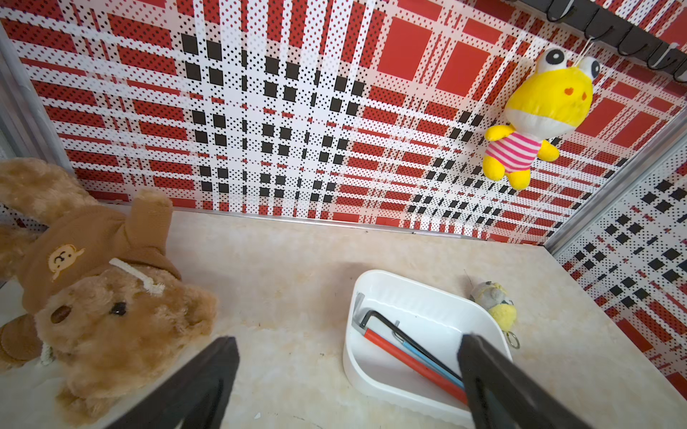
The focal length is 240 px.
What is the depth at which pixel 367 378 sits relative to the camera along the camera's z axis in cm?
27.9

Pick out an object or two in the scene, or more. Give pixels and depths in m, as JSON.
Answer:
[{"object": "white storage box", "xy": [428, 315], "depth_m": 0.439}]

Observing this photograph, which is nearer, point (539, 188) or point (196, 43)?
point (196, 43)

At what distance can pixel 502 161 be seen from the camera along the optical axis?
0.457 meters

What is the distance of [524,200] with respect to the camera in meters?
0.661

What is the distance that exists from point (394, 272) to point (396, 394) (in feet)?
0.808

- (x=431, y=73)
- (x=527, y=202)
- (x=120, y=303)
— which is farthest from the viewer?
(x=527, y=202)

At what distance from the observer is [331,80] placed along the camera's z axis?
1.307 feet

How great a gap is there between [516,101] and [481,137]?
0.370ft

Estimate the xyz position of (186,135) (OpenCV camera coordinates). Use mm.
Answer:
(-277, -125, 416)

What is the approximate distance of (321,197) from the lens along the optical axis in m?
0.562

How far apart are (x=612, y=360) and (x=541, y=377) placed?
22.2 centimetres

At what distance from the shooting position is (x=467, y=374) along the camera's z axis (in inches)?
3.57

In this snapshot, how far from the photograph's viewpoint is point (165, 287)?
0.846 ft

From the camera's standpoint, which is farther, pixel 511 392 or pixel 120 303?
pixel 120 303

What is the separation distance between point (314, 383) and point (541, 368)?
1.359 ft

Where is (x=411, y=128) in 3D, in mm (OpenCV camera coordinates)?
(130, -158, 482)

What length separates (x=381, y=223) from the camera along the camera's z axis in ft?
2.137
